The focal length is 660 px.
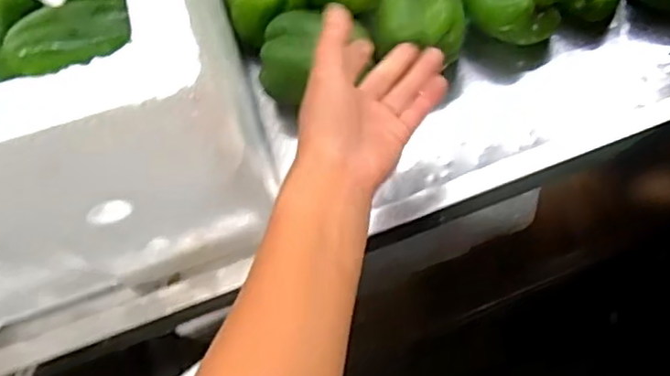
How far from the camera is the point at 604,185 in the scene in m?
1.031

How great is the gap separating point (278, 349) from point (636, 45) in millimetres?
456

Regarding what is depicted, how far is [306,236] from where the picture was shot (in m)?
0.358

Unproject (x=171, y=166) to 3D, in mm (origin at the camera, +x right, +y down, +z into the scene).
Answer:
(-92, -15, 414)

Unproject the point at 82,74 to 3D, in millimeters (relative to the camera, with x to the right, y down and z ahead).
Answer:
(-120, -58, 348)

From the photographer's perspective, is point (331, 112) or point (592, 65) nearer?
point (331, 112)

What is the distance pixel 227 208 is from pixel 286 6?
0.210 meters

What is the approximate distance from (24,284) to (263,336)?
0.841 ft

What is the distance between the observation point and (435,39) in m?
0.524

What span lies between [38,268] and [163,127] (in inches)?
7.29

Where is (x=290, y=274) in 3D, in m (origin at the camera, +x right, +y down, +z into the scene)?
(-0.020, 0.042, 0.348)

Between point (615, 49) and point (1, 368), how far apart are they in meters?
0.579

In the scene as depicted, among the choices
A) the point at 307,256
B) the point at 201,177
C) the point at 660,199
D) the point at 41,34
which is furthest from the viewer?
the point at 660,199

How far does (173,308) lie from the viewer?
21.07 inches

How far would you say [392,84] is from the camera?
0.461 metres

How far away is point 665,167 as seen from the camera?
1036 mm

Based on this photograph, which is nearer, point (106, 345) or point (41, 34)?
point (41, 34)

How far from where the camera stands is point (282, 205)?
37.1 cm

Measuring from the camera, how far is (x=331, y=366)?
343mm

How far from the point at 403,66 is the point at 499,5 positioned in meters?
0.135

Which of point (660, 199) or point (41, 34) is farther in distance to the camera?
point (660, 199)

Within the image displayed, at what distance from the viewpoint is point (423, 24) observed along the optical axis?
1.731 feet

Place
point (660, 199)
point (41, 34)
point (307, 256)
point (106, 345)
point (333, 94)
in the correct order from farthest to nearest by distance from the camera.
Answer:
1. point (660, 199)
2. point (106, 345)
3. point (41, 34)
4. point (333, 94)
5. point (307, 256)
